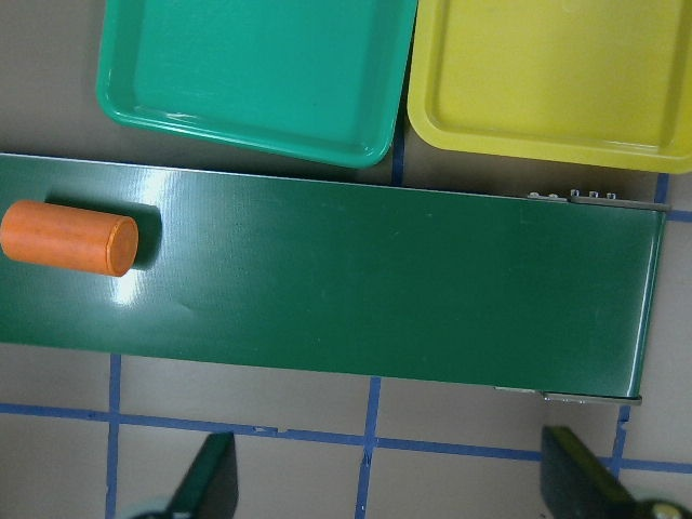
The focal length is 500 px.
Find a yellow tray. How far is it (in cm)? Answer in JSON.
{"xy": [582, 81], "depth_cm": 43.3}
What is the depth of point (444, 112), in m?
0.44
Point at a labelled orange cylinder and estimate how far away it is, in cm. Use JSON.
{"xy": [51, 235], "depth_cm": 36.4}
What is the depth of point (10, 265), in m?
0.40
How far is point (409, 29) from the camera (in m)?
0.41
